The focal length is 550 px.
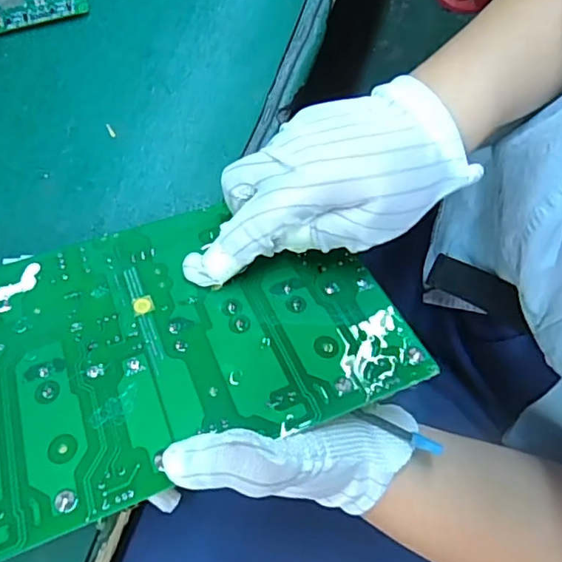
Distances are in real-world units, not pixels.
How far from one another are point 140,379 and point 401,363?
118 mm

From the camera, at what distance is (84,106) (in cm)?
33.3

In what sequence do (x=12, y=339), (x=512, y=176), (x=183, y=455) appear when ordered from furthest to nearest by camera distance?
(x=512, y=176) > (x=12, y=339) > (x=183, y=455)

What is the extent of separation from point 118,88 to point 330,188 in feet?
0.557

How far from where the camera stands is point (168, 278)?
291 millimetres

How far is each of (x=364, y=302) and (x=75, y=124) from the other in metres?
0.208

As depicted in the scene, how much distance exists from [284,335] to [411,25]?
3.475 ft

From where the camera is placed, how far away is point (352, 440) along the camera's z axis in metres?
0.271

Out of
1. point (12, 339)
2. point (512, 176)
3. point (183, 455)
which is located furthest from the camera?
point (512, 176)

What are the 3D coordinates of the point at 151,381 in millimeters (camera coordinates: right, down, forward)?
(-59, 42, 256)

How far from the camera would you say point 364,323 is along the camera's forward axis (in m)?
0.281

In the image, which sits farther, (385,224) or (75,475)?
(385,224)

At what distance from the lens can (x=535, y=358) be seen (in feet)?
1.203

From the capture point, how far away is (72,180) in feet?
1.081

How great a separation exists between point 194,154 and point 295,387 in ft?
0.522

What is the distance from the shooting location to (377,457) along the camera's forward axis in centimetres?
27.9

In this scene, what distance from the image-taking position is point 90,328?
0.889 ft

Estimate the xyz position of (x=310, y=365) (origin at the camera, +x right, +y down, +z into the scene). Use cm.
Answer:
(1.2, 3.6, 26.8)

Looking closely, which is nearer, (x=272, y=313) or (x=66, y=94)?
(x=272, y=313)

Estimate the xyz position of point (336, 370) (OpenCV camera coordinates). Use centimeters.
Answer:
(2.4, 3.7, 26.7)

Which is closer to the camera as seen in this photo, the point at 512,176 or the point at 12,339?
the point at 12,339

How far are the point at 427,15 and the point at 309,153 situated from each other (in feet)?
3.449

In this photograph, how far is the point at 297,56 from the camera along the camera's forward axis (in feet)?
1.158
